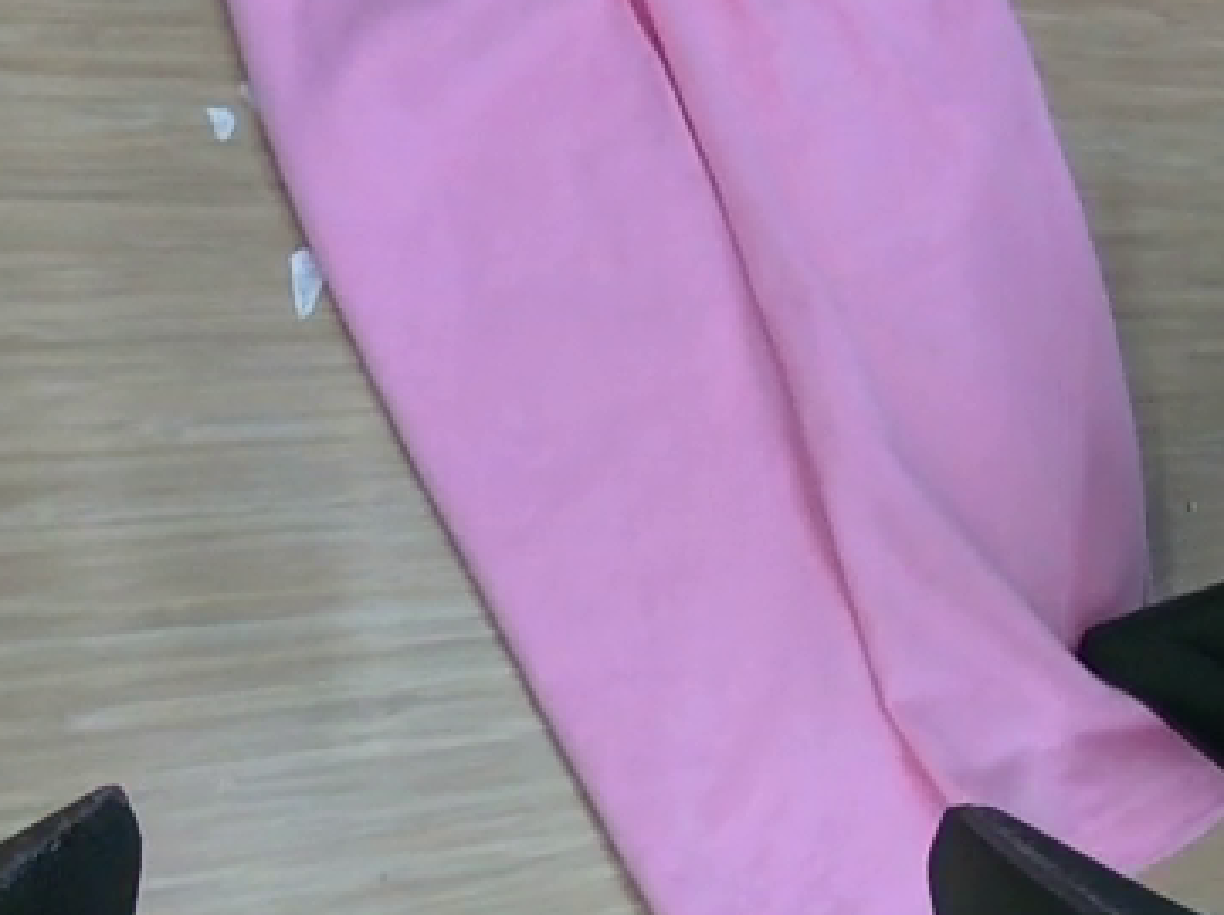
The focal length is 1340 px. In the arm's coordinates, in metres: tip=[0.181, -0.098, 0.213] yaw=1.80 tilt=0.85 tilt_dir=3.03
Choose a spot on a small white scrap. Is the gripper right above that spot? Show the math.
Small white scrap: pixel (306, 276)
Where the gripper would land: (269, 663)
Error right in the picture ≈ 0.011 m
Error up in the picture ≈ 0.096 m
Picture right, in the arm's axes = (cos(yaw), sin(yaw)) = (cos(1.80), sin(1.80)) = (-0.227, 0.974)
Picture up, in the arm's axes = (-sin(yaw), cos(yaw)) = (-0.974, -0.227)
Move = error right · picture right + error up · picture up = 0.011 · (-0.227, 0.974) + 0.096 · (-0.974, -0.227) = (-0.096, -0.011) m
Target = tip + move = (0.181, -0.098) + (-0.096, -0.011) = (0.085, -0.109) m
Distance to move = √((-0.096)² + (-0.011)²) = 0.097 m
Lined up (within 0.02 m)? 0.097 ≥ 0.02, so no
